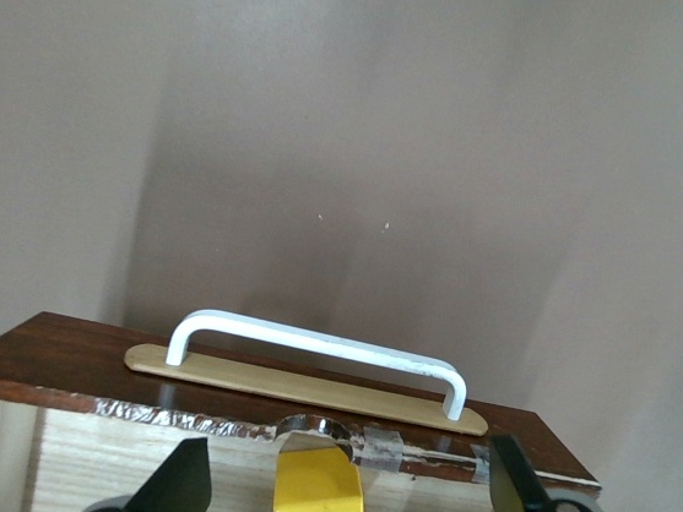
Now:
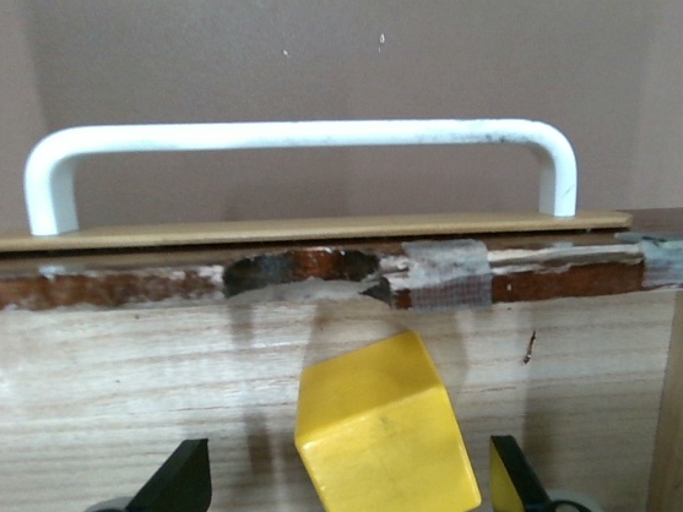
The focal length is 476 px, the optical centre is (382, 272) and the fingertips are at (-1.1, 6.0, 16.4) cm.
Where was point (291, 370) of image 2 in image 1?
[272, 451]
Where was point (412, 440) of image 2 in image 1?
out of view
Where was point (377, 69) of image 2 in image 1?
[377, 243]
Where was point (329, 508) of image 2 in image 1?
out of view
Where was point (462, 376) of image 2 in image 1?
[373, 479]
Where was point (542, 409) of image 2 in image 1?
[415, 509]
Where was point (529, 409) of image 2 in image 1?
[407, 508]
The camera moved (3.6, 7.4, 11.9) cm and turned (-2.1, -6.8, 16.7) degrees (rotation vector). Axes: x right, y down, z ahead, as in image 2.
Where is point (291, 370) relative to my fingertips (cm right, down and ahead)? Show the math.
In image 1: (272, 451)
Lens distortion: small
Without the rotation = (272, 451) rotated by (2.1, 6.8, -16.7) degrees = (382, 445)
Parallax in x = 382 − 291 = 91 px
Pixels from centre = 382 − 382 = 0 px
Depth = (focal length × move right − pixels from centre × move ahead) ÷ parallax = (476 × 3.6 − 0 × 11.9) ÷ 91 = (1713.6 − 0) ÷ 91 = 1713.6 ÷ 91 = 18.8 cm
Right of the camera = (x − centre x) × depth ÷ focal length = (291 − 382) × 18.8 ÷ 476 = -3.6 cm
Down from the camera = (y − centre y) × depth ÷ focal length = (370 − 272) × 18.8 ÷ 476 = 3.9 cm
Offset = (right, down, depth) − fingertips = (-3.6, 3.9, 18.8) − (-1.1, 6.0, 16.4) = (-2.5, -2.1, 2.4) cm
Would the fingertips close on that exact spot? no
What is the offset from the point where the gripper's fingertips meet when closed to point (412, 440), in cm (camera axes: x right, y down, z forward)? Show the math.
In image 1: out of view, so can't triangulate
Estimated depth ≈ 14.4 cm
Right of the camera = (x − centre x) × depth ÷ focal length = (412 − 382) × 14.4 ÷ 476 = 0.9 cm
Down from the camera = (y − centre y) × depth ÷ focal length = (440 − 272) × 14.4 ÷ 476 = 5.1 cm
Offset = (right, down, depth) − fingertips = (0.9, 5.1, 14.4) − (-1.1, 6.0, 16.4) = (2.0, -0.9, -2.0) cm
Would the fingertips close on that exact spot? maybe
